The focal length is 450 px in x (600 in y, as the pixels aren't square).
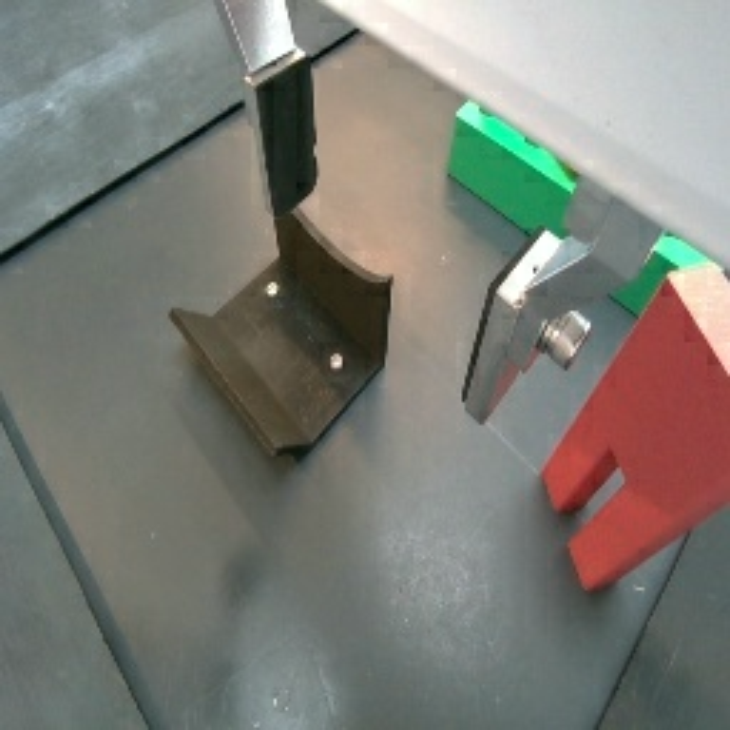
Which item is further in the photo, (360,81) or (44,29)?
(44,29)

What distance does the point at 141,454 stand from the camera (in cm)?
31.0

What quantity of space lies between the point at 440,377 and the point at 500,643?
5.57 inches

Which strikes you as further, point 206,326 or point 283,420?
point 206,326

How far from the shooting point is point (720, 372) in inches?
6.56

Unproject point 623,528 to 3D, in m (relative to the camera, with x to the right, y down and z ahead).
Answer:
(0.140, 0.065, 0.232)

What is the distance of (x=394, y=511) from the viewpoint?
29.4cm

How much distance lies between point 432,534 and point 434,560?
1.2 cm

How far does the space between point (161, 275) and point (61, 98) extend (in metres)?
0.25

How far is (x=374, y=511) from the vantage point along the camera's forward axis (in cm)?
29.4

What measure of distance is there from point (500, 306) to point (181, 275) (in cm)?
33.1

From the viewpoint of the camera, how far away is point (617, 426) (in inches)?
8.88

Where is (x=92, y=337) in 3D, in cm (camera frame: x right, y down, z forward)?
(-21.1, -1.6, 35.2)

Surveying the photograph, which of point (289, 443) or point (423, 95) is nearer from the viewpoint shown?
point (289, 443)

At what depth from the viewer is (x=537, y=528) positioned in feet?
0.95

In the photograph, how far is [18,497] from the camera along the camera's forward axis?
0.28 meters

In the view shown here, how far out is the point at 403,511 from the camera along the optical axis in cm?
29.4

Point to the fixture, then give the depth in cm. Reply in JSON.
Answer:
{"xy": [286, 357], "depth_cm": 33.7}
